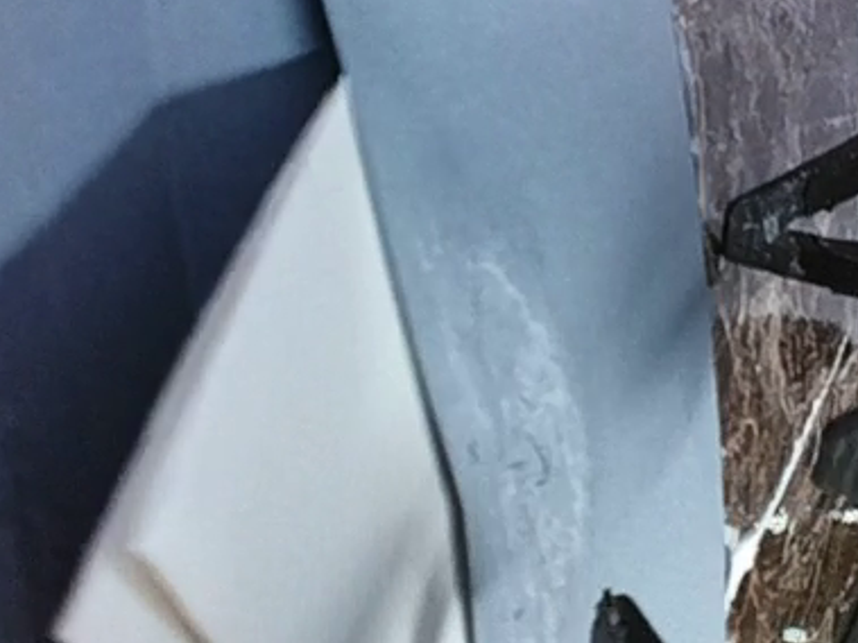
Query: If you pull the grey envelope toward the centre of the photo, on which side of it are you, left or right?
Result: right
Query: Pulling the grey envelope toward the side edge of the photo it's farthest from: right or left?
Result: right
